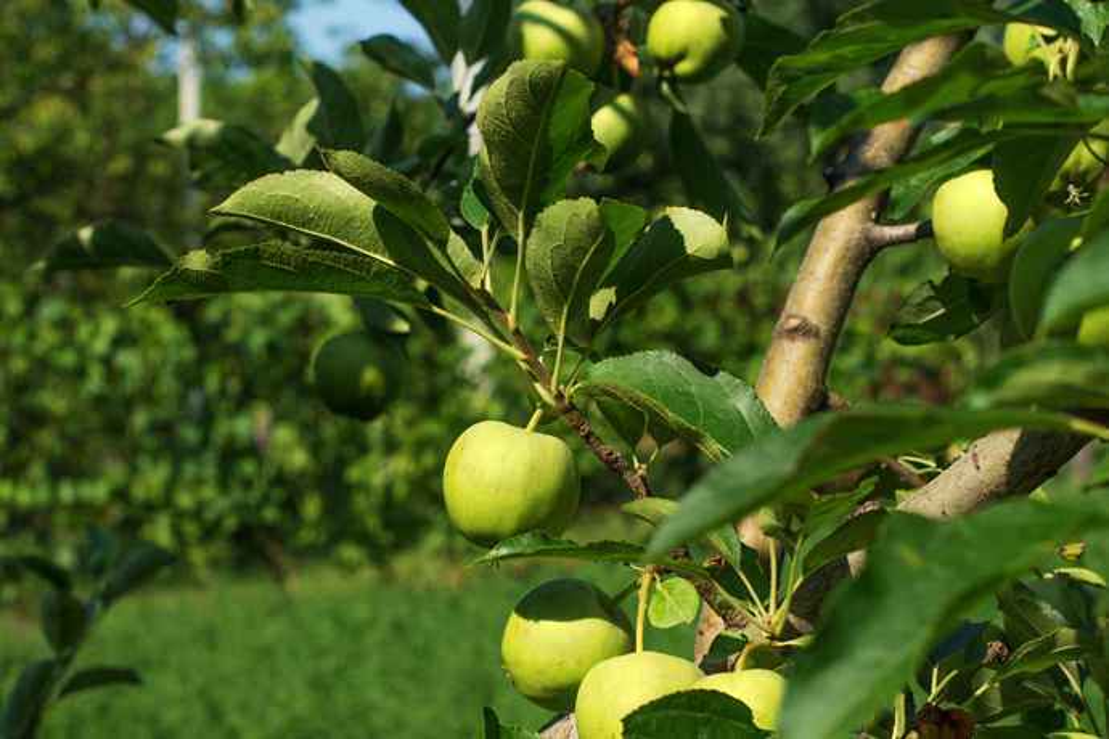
Straight-line distance, the green apple at x=508, y=484 to the apple stem at x=643, y=606: 86 millimeters.
The width across the green apple at x=508, y=484 works out to 66 millimeters.
The estimated length of the green leaf at x=828, y=457 is 127 millimeters.
From the camera's viewpoint, the closer of the green apple at x=508, y=484 and the green leaf at x=828, y=457 is the green leaf.
In reality, the twig at x=569, y=407 is 9 millimeters wide.
